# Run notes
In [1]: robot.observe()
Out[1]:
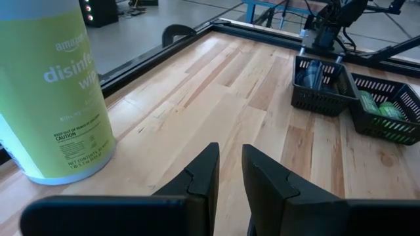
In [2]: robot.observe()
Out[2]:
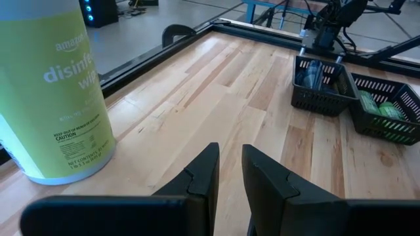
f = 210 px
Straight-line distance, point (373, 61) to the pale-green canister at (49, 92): 767 millimetres.
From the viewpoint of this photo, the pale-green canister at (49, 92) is 180 millimetres away.
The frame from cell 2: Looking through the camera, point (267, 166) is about 78 millimetres away.
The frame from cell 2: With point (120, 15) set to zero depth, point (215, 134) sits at -3415 millimetres.
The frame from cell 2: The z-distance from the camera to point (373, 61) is 615 millimetres.
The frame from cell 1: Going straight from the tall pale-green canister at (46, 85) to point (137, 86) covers 257 millimetres.
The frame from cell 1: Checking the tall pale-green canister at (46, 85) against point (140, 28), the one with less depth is the tall pale-green canister at (46, 85).
